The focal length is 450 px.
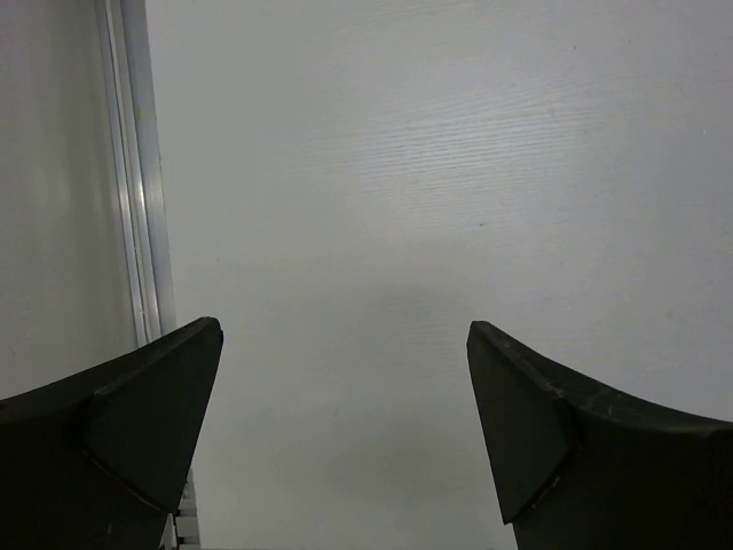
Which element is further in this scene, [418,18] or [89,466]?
[418,18]

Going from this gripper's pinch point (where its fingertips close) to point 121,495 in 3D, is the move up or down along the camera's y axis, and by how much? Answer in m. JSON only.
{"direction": "down", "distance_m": 0.027}

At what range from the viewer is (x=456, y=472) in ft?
1.33

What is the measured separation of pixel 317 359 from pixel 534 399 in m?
0.34

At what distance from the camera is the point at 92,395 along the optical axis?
0.08 metres

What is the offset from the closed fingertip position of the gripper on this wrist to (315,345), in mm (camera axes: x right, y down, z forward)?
(-34, 45, 274)

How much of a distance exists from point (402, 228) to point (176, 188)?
231 millimetres

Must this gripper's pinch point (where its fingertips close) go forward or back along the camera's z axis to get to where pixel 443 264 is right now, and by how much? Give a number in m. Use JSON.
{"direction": "forward", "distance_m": 0.252}

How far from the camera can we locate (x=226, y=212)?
1.424ft

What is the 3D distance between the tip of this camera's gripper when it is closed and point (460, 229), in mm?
274

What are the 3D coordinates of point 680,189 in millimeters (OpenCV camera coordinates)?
(268, -74, 369)

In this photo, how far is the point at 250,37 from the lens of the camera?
1.393 ft

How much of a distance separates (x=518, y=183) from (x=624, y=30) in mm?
152

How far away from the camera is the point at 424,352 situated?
40.7cm

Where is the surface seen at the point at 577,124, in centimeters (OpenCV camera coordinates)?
(18.8, -13.2, 38.0)

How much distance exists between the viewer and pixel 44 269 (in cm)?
40.0

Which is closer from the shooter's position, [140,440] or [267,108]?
[140,440]

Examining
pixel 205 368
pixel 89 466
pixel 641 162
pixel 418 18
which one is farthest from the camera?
pixel 418 18

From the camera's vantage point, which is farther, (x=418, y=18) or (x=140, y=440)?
(x=418, y=18)

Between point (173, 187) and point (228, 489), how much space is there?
1.005 ft

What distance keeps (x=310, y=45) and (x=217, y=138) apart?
4.90 inches

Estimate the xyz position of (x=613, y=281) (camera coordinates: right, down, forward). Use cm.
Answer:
(21.7, 0.2, 37.9)

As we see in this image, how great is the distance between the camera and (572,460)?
7.6cm

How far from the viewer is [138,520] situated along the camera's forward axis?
97mm

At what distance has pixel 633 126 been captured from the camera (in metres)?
0.37

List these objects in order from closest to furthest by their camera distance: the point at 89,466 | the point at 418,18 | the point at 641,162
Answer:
the point at 89,466, the point at 641,162, the point at 418,18

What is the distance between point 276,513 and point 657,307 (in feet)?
1.29
